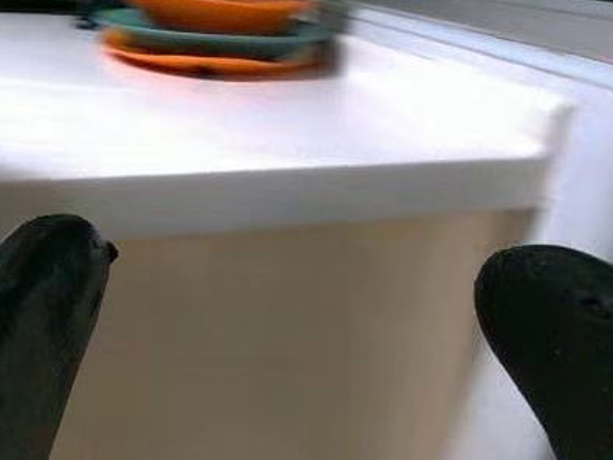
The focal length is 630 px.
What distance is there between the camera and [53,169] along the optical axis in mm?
275

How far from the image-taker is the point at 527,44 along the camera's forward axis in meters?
0.459

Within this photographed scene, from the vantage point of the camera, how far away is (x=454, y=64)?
50.2 cm

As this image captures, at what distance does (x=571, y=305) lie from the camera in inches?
3.24

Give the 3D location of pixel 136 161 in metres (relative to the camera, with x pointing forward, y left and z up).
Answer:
(0.301, 0.083, 0.034)

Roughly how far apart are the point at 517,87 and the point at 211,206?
0.250 metres

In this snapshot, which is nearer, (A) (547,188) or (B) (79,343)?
(B) (79,343)

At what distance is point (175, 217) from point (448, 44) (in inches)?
12.86

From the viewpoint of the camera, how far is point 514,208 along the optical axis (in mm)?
389

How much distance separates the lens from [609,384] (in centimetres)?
7.7

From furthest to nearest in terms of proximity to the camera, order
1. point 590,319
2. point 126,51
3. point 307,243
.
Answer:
1. point 126,51
2. point 307,243
3. point 590,319

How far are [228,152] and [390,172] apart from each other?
0.089m

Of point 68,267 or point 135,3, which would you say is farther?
point 135,3

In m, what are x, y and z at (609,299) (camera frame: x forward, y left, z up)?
(0.078, -0.036, -0.008)

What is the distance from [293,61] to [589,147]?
0.846 ft

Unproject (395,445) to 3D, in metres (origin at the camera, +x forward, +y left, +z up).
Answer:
(0.463, -0.063, -0.154)

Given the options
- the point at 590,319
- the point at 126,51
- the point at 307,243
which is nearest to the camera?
the point at 590,319

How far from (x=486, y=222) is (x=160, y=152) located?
0.202 m

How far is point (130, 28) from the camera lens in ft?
1.716

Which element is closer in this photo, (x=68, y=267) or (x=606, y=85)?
(x=68, y=267)

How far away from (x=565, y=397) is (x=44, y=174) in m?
0.243

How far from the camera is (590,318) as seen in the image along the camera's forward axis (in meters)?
0.079

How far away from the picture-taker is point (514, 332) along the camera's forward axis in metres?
0.096
